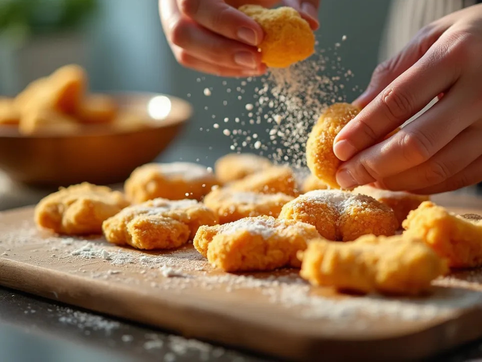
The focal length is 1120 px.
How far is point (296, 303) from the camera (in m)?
0.51
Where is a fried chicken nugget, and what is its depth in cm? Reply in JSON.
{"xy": [372, 265], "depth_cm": 50.6}
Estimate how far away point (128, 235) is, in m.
0.62
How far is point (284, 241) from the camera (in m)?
0.56
